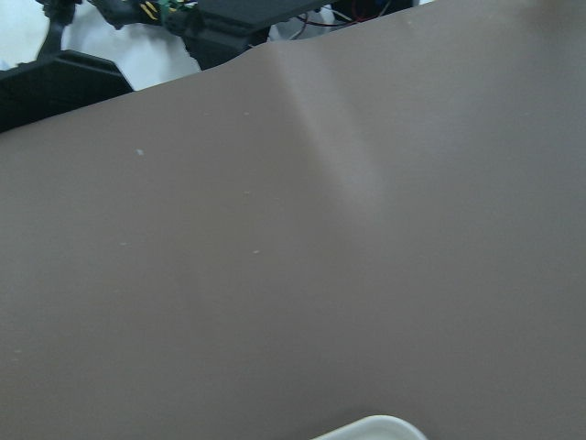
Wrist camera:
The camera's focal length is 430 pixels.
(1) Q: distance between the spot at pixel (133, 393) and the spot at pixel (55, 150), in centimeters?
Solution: 25.9 centimeters.
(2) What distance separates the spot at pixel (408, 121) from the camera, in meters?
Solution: 0.406 meters.
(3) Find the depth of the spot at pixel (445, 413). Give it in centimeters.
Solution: 31.3 centimeters.
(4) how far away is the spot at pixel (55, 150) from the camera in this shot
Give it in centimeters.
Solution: 43.7 centimeters.
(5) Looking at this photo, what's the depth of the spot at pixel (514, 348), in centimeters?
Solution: 32.4 centimeters.
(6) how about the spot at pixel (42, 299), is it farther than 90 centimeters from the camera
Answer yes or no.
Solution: No.
